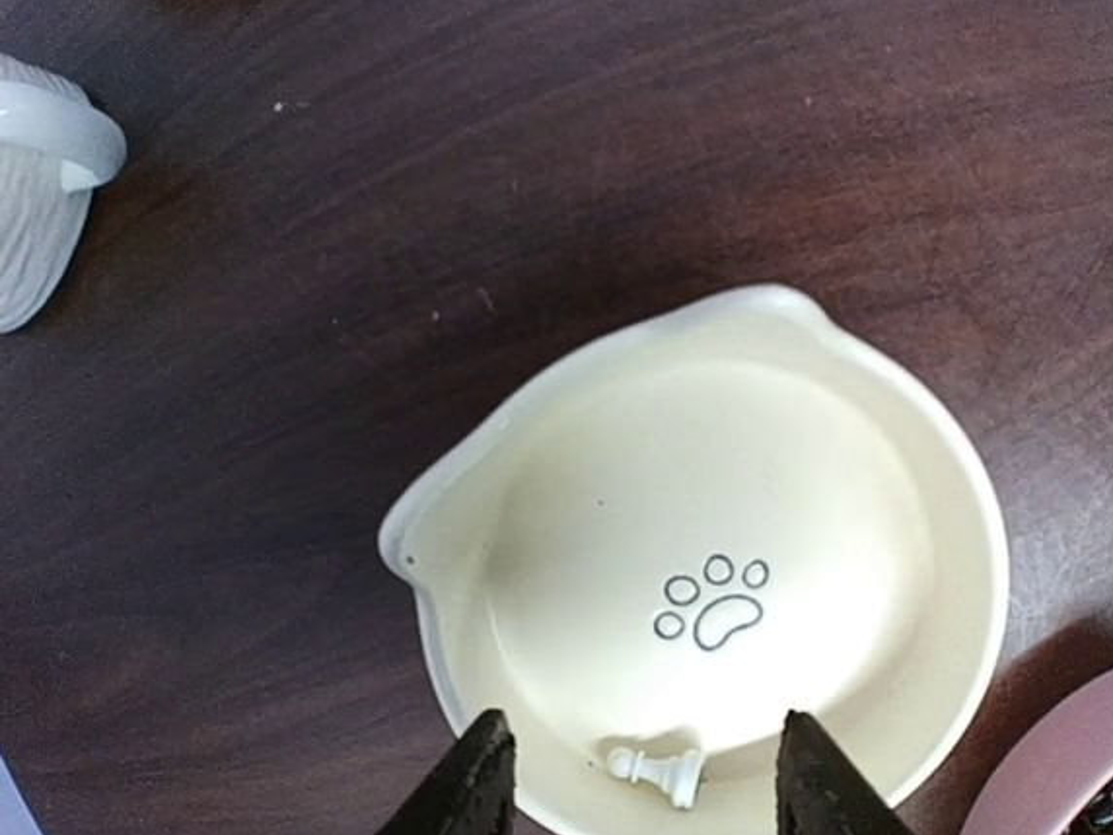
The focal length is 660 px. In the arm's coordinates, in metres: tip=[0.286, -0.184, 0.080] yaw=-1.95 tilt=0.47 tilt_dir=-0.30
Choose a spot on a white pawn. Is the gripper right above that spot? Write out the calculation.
White pawn: pixel (676, 773)
Where the gripper would land: (657, 630)
Offset right in the image ≈ 0.005 m
Offset up in the image ≈ -0.038 m
Image right, in the arm's axes = (cos(yaw), sin(yaw)) = (cos(-1.95), sin(-1.95)) = (-0.370, -0.929)
Image up, in the arm's axes = (-sin(yaw), cos(yaw)) = (0.929, -0.370)
Move = offset right × image right + offset up × image up = 0.005 × (-0.370, -0.929) + (-0.038) × (0.929, -0.370) = (-0.037, 0.009) m
Target = tip + move = (0.286, -0.184) + (-0.037, 0.009) = (0.249, -0.175) m
Distance to move = √((-0.037)² + 0.009²) = 0.038 m
Lined up (within 0.02 m)? 0.038 ≥ 0.02, so no
